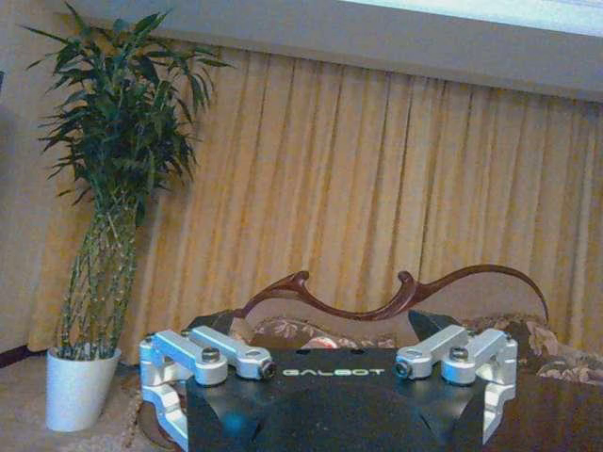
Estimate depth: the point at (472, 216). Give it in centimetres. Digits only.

259.2

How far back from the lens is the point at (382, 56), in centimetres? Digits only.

235.0

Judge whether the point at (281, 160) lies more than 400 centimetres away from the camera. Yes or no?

No.

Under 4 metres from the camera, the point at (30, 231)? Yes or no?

Yes.

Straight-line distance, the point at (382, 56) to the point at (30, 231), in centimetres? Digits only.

253.5

